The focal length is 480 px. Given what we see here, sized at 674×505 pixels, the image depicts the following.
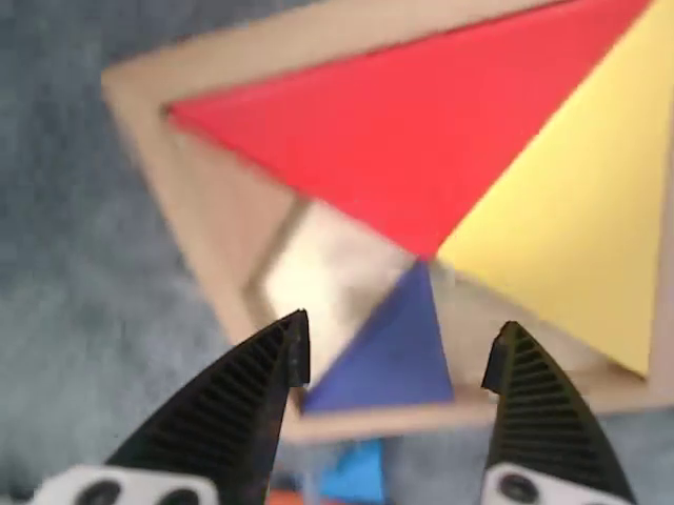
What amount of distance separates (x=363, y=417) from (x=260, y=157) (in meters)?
0.089

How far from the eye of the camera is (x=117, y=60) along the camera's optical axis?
113mm

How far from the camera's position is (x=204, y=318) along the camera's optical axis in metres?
0.150

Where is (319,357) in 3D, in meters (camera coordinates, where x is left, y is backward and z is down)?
(0.004, -0.152, 0.035)

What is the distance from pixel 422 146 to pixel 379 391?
3.21 inches

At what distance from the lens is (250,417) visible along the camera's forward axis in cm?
9.2

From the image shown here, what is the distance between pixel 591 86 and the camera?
105 mm

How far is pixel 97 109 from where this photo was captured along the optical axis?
11.9 centimetres

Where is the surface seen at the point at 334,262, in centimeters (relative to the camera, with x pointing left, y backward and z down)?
(-0.1, -13.4, 0.4)

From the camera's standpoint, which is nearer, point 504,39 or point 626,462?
point 504,39

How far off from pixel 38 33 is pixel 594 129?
0.426 feet

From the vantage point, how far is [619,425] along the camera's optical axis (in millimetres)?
157

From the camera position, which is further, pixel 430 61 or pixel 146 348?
pixel 146 348

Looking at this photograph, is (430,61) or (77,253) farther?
(77,253)

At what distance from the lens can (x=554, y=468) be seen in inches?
3.00

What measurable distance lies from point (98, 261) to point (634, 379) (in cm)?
16.7

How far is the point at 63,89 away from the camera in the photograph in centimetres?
11.7

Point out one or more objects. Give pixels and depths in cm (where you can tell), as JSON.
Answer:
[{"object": "large yellow triangle", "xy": [573, 221]}, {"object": "small dark blue triangle", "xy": [390, 358], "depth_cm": 14.8}, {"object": "square wooden tray", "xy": [138, 86], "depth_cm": 11.3}, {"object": "large red triangle", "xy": [400, 138], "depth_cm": 11.4}]
